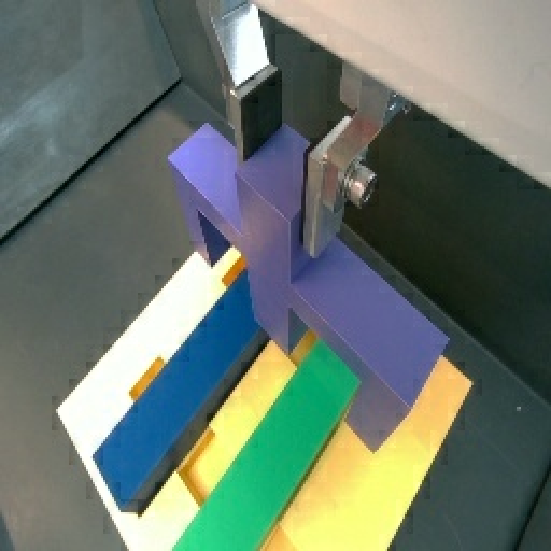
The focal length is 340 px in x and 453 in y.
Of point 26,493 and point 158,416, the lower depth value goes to point 158,416.
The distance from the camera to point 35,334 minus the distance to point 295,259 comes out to 20.7 centimetres.
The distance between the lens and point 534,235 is 22.2 centimetres.
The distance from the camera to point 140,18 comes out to 45.9 centimetres.
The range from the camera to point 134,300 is 36.2 centimetres.
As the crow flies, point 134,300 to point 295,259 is 26.6 centimetres.
